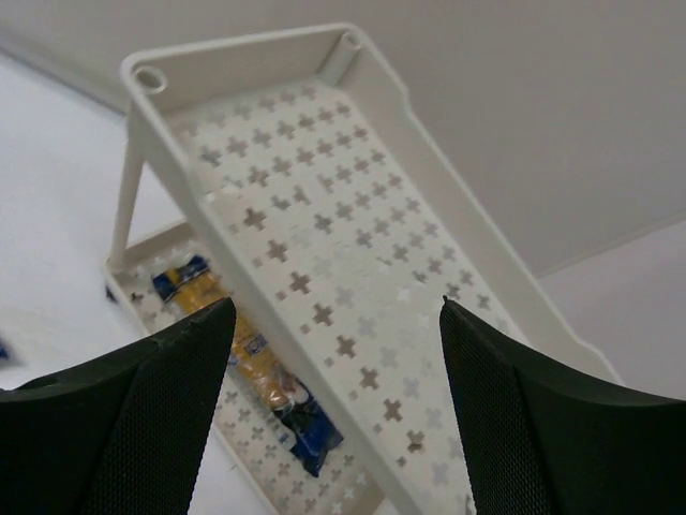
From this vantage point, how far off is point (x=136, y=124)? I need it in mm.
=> 224 mm
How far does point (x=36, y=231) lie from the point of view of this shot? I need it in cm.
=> 47.4 cm
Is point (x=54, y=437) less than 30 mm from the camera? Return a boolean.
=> False
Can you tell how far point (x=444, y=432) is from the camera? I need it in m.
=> 0.281 m
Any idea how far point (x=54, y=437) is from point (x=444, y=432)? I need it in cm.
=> 26.0 cm
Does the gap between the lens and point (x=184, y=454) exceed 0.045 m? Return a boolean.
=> True
